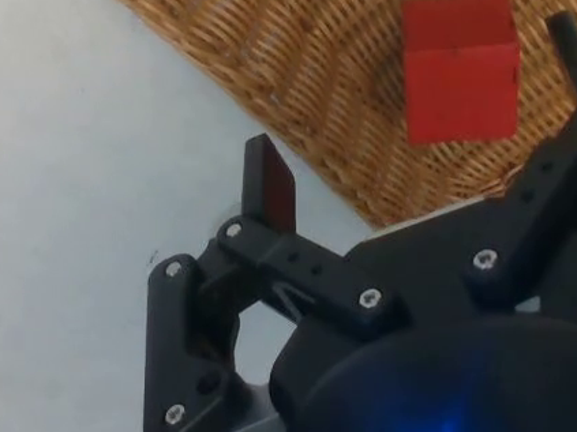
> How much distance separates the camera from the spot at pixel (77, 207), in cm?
52.1
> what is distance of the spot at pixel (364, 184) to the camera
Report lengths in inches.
16.7
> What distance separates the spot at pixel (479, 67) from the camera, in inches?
14.3
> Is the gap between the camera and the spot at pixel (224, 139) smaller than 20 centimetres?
no
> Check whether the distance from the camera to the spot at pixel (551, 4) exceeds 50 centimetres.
no
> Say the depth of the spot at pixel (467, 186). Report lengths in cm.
47.3
